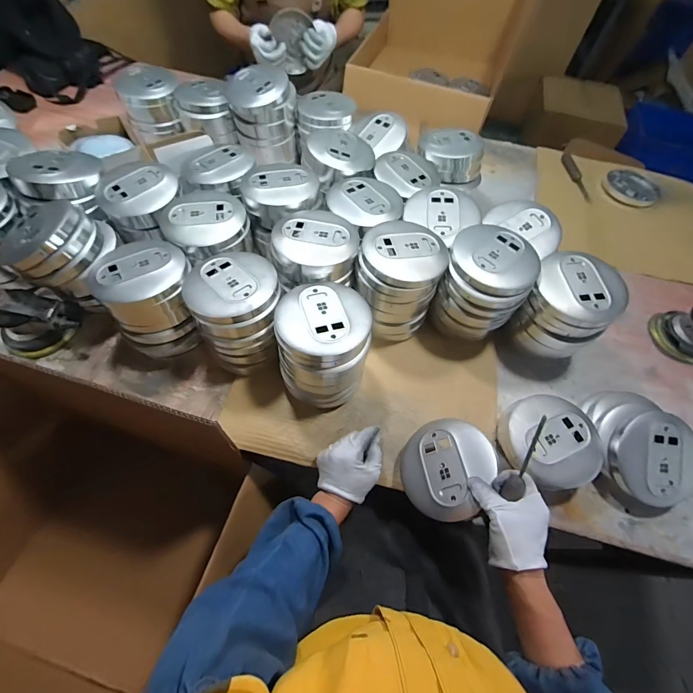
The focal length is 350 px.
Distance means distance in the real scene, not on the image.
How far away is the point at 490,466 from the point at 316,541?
0.24 metres

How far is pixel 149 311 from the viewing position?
52.5 centimetres

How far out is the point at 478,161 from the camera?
2.421 ft

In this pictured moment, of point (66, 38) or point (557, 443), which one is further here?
point (66, 38)

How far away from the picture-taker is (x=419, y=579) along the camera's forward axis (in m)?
0.48

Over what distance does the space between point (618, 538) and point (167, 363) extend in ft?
2.50

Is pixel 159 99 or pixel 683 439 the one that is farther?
pixel 159 99

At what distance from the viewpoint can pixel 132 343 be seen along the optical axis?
56.0 cm

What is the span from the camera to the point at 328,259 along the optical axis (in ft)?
1.74

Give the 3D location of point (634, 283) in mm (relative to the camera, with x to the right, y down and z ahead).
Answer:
(644, -142, 775)

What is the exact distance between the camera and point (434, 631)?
1.080 ft

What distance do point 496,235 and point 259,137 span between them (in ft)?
1.90

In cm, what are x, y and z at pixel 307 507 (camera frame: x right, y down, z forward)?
(-5.1, 21.2, 45.6)

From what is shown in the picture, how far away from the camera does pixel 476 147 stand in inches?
28.26

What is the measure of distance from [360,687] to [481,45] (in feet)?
5.40

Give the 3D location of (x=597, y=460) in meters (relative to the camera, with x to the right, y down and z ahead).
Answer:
(0.374, 0.169, 0.515)

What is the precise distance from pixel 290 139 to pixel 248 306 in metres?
0.54

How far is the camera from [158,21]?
1.44 m

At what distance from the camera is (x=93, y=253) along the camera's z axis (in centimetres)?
55.6

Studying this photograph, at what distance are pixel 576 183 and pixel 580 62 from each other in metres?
1.75

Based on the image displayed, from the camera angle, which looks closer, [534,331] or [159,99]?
[534,331]

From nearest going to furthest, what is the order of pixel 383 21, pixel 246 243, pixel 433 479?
pixel 433 479
pixel 246 243
pixel 383 21

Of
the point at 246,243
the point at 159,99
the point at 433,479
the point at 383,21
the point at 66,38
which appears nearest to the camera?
the point at 433,479
